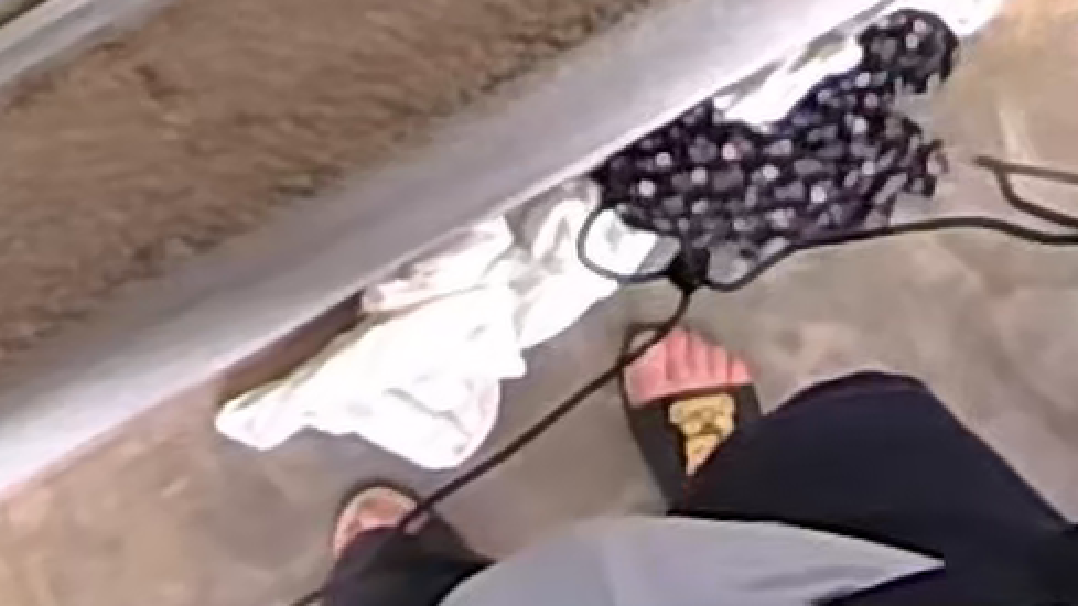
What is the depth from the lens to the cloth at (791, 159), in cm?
133.9
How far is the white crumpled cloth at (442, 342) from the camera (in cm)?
132.2
